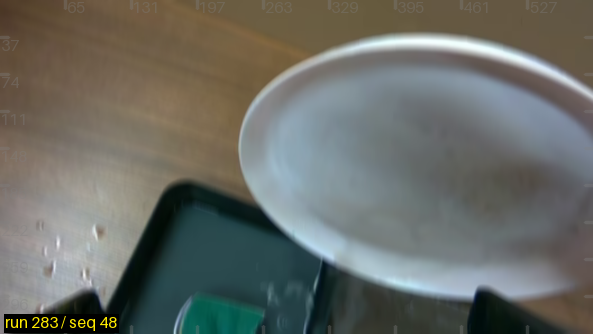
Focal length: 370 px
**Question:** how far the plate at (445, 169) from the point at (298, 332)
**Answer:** 24.1 cm.

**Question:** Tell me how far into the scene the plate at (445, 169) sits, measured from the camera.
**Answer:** 19.2 cm.

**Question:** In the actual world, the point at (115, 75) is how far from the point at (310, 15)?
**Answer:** 26.3 cm.

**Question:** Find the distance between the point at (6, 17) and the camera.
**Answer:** 45.6 cm.

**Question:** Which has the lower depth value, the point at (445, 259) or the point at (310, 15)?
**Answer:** The point at (445, 259).

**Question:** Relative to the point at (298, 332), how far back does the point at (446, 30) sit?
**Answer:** 10.1 cm.

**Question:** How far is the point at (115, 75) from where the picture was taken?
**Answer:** 45.1 cm.

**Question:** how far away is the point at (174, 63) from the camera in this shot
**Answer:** 48.1 cm.

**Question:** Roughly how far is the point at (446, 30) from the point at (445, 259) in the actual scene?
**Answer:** 32.8 cm.

